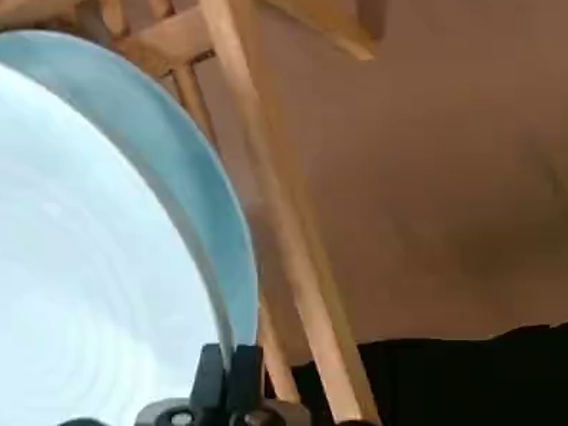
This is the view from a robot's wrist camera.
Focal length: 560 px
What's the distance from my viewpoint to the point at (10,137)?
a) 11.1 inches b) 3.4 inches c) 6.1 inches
c
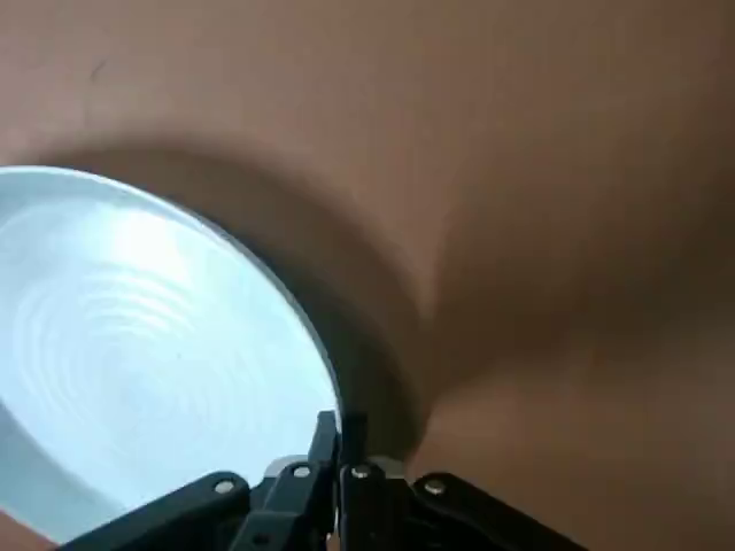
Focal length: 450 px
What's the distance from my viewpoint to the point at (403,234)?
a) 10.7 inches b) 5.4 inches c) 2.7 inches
b
